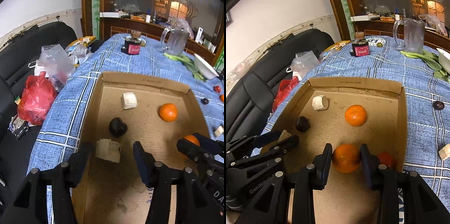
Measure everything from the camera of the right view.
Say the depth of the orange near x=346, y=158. 0.094 m
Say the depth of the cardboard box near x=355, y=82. 0.195 m
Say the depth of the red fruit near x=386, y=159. 0.102 m
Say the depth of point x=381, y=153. 0.110 m
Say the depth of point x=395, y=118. 0.158 m
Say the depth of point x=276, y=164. 0.074 m
